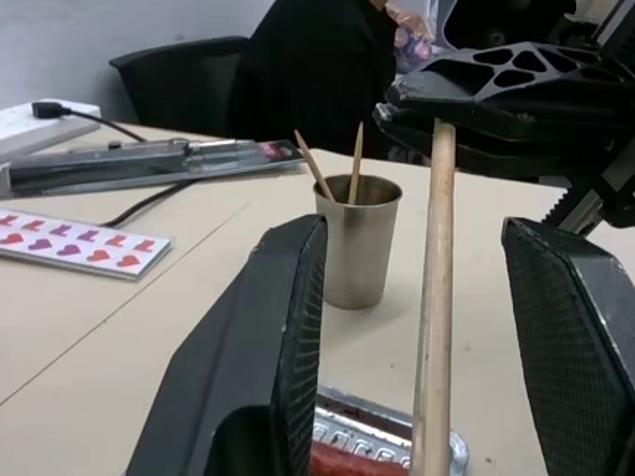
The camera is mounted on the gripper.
**Question:** What's the z-distance of the point at 28,85 from the camera? [mm]
**Answer:** 788 millimetres

**Question:** Is the cup at pixel 354,237 more remote from the camera than the point at 518,273?
**Answer:** Yes

**Question:** ok so the point at 61,152 and the point at 531,306, which one is further away from the camera in this shot
**Answer:** The point at 61,152

**Question:** At what distance from the camera does the point at 22,269 appear? [mm]
**Answer:** 461 millimetres

**Question:** what depth is the point at 369,350 at
[mm]
**Answer:** 377 millimetres

**Question:** So how far away from us is the point at 143,224 in this picture? [mm]
**Answer:** 534 millimetres

**Question:** Measure how far the point at 531,306 and the point at 369,350 are from each other. [mm]
**Answer:** 299 millimetres

**Question:** I'd like to know the distance between the cup at pixel 354,237 and the point at 61,152. [mm]
**Answer:** 468 millimetres

